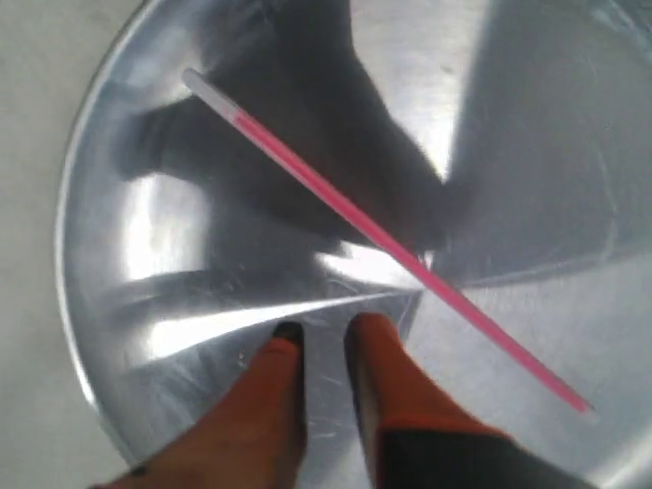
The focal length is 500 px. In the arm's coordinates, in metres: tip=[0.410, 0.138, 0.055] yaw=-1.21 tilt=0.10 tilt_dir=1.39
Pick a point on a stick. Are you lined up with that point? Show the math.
Stick: pixel (377, 230)
Where the gripper would land: (342, 261)
Gap right in the picture ≈ 0.012 m
Gap up in the picture ≈ 0.012 m
Picture right, in the arm's axes = (cos(yaw), sin(yaw)) = (cos(-1.21), sin(-1.21)) = (0.353, -0.936)
Picture up, in the arm's axes = (-sin(yaw), cos(yaw)) = (0.936, 0.353)
Move = gap right × picture right + gap up × picture up = 0.012 × (0.353, -0.936) + 0.012 × (0.936, 0.353) = (0.015, -0.007) m
Goal = tip + move = (0.410, 0.138) + (0.015, -0.007) = (0.425, 0.131) m
Length of the move = √(0.015² + (-0.007)²) = 0.017 m
Lined up (within 0.02 m)? 0.017 < 0.02, so yes
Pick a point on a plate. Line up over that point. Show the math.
Plate: pixel (113, 246)
Where the gripper would land: (342, 261)
Gap right in the picture ≈ -0.083 m
Gap up in the picture ≈ 0.003 m
Picture right, in the arm's axes = (cos(yaw), sin(yaw)) = (cos(-1.21), sin(-1.21)) = (0.353, -0.936)
Picture up, in the arm's axes = (-sin(yaw), cos(yaw)) = (0.936, 0.353)
Move = gap right × picture right + gap up × picture up = -0.083 × (0.353, -0.936) + 0.003 × (0.936, 0.353) = (-0.026, 0.079) m
Goal = tip + move = (0.410, 0.138) + (-0.026, 0.079) = (0.384, 0.217) m
Length of the move = √((-0.026)² + 0.079²) = 0.083 m
Lined up already (within 0.02 m)? 0.083 ≥ 0.02, so no
